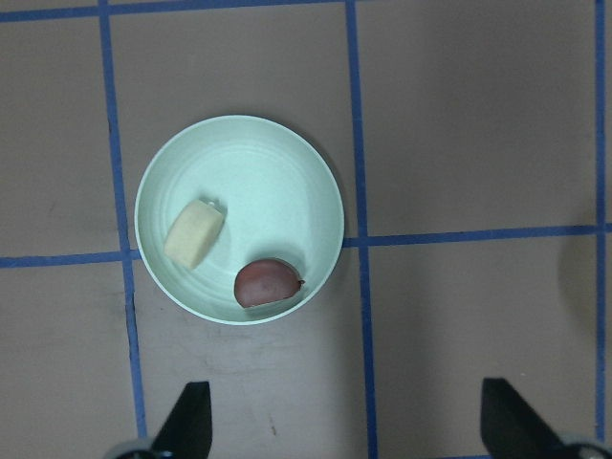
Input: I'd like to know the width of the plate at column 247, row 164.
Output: about 0.201 metres
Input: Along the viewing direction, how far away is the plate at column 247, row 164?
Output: about 0.444 metres
